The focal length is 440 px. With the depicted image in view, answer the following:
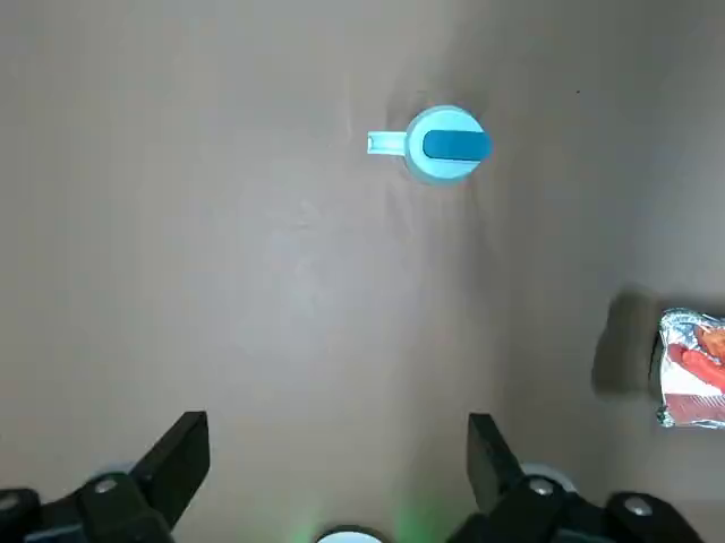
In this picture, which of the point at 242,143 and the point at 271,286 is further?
the point at 271,286

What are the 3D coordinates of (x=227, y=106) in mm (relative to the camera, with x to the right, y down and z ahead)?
(-168, -210, 535)

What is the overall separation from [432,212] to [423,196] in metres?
0.023

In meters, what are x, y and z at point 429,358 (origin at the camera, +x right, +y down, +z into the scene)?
(0.090, 0.110, 0.604)

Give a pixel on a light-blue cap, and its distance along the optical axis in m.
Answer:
(445, 145), 0.341 m

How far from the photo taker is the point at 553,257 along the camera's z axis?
1.824ft

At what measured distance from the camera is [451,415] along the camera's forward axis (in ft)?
2.048

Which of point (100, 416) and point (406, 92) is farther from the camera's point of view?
point (100, 416)

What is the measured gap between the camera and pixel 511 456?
0.111m

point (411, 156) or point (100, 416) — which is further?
point (100, 416)

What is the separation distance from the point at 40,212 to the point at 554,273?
2.254 ft

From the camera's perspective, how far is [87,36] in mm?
526

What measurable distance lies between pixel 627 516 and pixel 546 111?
0.516m

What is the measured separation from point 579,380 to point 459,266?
0.766 feet

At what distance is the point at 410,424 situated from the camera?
63.3 cm

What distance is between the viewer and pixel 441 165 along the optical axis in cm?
34.7

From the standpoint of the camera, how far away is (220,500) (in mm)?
693

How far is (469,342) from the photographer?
0.594m
